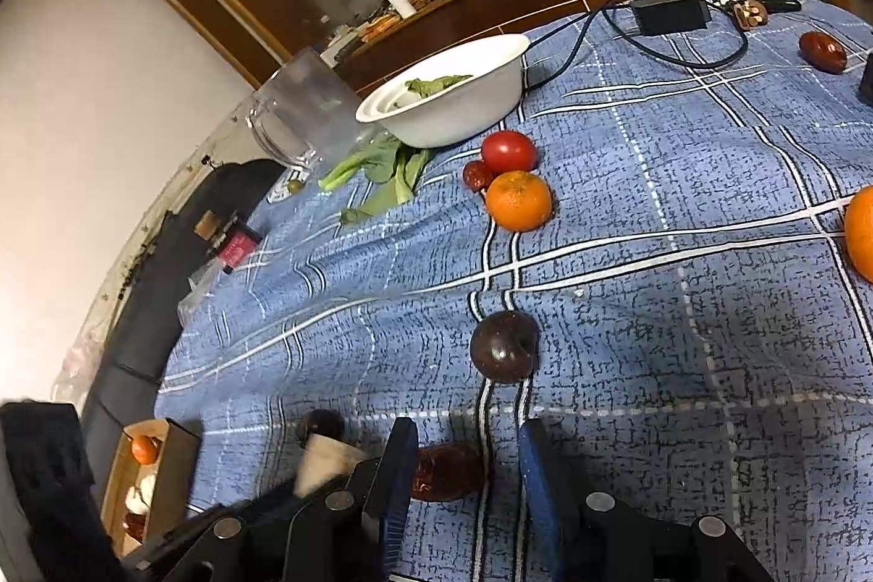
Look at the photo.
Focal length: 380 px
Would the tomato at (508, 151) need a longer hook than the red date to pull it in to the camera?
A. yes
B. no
A
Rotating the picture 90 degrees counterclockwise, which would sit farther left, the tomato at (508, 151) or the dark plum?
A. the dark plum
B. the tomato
B
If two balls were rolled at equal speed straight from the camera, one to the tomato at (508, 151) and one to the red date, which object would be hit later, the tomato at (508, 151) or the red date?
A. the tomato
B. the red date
A
